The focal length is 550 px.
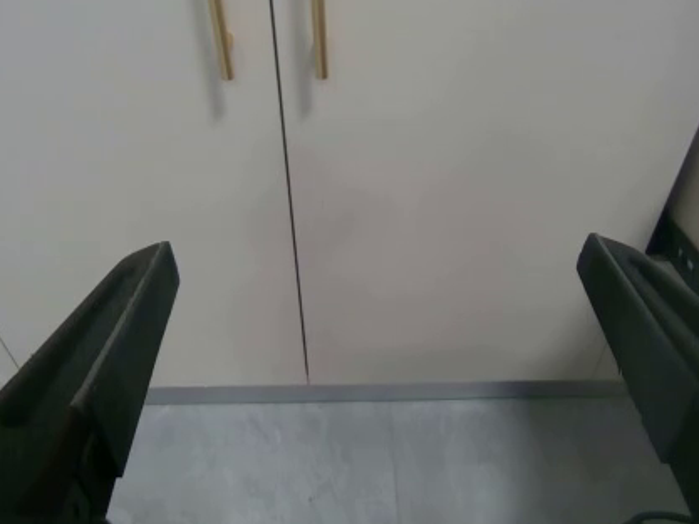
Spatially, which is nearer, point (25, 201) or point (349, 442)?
point (25, 201)

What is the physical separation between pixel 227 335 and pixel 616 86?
1.746 ft

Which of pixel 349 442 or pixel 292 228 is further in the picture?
pixel 349 442

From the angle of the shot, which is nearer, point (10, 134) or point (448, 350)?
point (10, 134)

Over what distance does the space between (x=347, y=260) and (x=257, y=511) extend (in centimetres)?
40.9

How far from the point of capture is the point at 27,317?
0.672 m

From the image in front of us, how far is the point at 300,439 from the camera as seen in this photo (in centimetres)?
86.1

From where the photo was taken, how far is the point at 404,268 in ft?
2.151

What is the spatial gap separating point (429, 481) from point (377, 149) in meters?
0.520

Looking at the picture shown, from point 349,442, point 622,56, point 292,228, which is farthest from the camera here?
point 349,442

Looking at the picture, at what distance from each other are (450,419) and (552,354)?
0.693 feet

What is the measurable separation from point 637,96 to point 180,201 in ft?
1.544

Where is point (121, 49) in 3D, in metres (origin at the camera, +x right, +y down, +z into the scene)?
(-0.199, -0.186, 0.473)

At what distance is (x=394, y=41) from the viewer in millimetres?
481

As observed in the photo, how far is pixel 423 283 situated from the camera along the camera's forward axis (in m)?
0.673

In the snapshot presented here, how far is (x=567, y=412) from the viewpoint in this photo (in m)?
0.887

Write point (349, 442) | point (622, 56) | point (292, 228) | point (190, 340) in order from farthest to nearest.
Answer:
1. point (349, 442)
2. point (190, 340)
3. point (292, 228)
4. point (622, 56)

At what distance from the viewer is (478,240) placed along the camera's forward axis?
0.630 metres

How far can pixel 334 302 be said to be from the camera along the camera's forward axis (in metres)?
0.688

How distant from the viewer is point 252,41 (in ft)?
1.562

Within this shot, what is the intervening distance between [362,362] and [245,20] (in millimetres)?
477

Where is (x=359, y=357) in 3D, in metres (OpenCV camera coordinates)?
(0.015, 0.135, 0.763)

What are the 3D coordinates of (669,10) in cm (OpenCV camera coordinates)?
(27.8, -21.8, 47.4)
